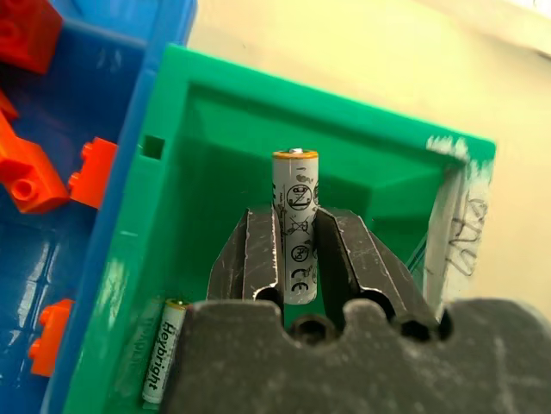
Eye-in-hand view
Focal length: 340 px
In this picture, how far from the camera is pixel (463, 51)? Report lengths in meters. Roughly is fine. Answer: 0.20 m
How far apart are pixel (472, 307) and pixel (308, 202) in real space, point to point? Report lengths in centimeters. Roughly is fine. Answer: 5 cm
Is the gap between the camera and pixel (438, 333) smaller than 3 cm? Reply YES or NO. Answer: NO
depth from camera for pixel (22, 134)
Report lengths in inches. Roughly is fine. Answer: 6 in
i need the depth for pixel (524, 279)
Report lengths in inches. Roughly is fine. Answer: 8 in
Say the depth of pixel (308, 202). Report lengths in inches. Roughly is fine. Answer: 4 in
